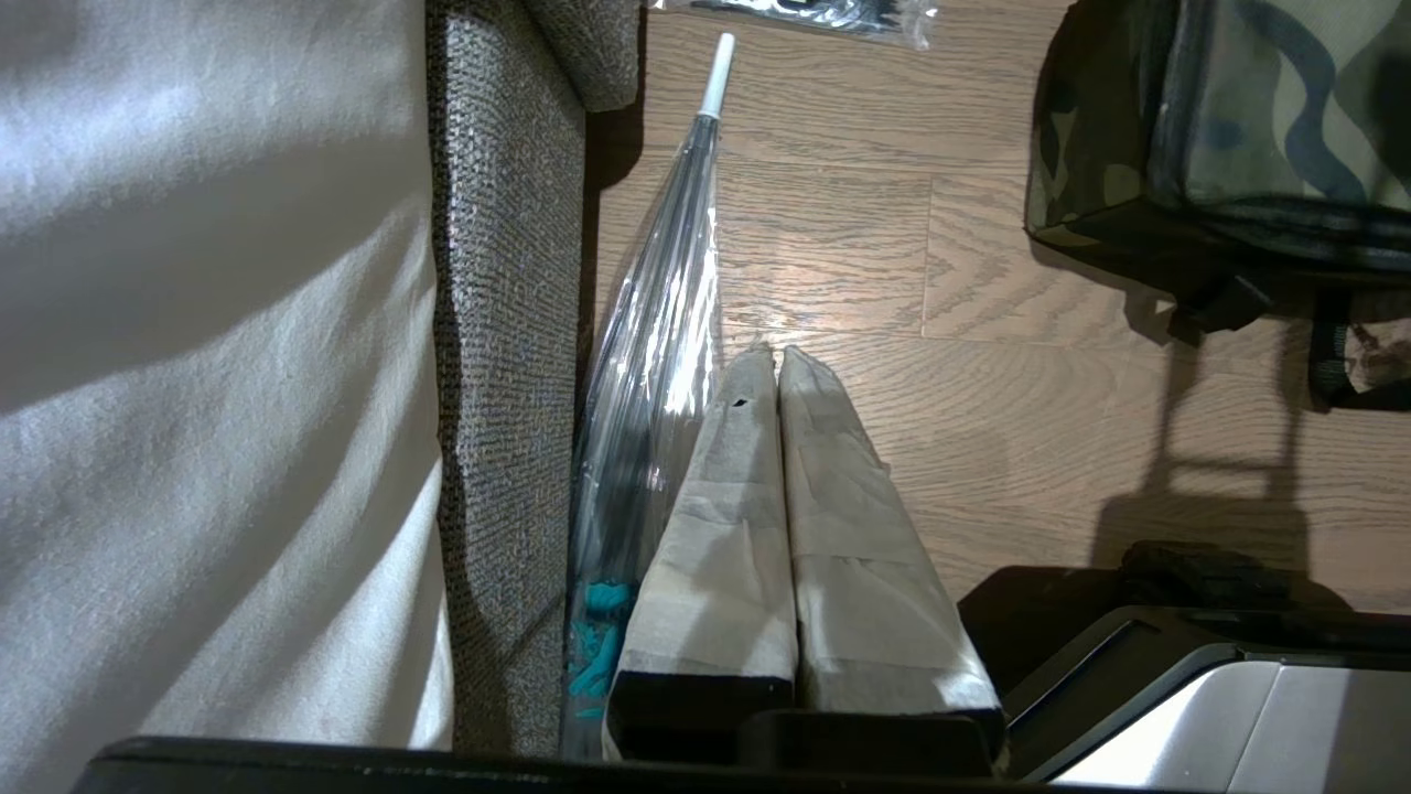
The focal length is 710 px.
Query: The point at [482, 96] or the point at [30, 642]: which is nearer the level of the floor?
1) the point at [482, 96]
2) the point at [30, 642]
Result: 1)
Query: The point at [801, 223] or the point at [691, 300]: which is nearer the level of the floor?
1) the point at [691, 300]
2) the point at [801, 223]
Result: 2)
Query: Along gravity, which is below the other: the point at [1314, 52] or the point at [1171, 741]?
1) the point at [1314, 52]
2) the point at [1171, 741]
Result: 1)
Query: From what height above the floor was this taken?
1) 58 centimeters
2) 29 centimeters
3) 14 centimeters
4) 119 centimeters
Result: 1)
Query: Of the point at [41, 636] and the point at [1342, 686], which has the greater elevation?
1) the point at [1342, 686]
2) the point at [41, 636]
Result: 2)
